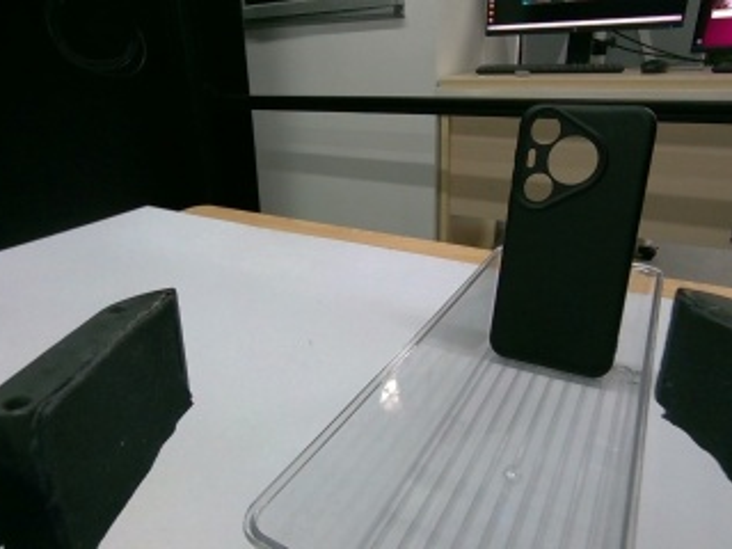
Find the depth of the point at (280,323). A rough figure will do. Use a full sentence.
=> Relative to the camera, the point at (280,323) sits at a depth of 40 centimetres.
From the camera's point of view, is the point at (589,456) more than 40 centimetres away?
=> No
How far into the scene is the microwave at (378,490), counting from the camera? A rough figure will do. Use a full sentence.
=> I can't answer that: there isn't a microwave in the photo.
